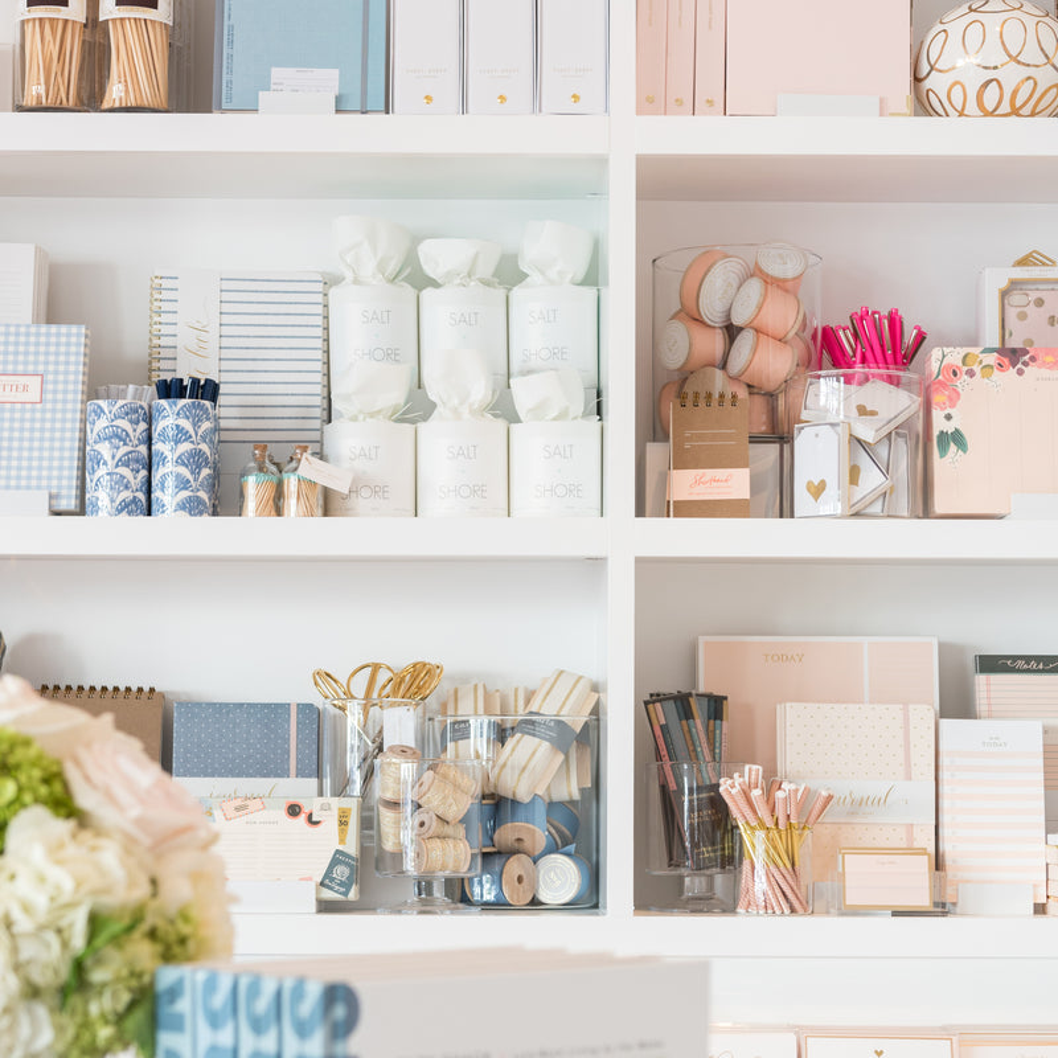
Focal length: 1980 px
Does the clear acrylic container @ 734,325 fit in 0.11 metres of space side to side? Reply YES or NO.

NO.

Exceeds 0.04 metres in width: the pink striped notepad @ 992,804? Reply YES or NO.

YES.

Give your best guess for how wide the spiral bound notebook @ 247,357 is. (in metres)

0.17 metres.

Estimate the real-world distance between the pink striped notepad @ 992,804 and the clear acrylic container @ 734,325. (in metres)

0.49 metres.

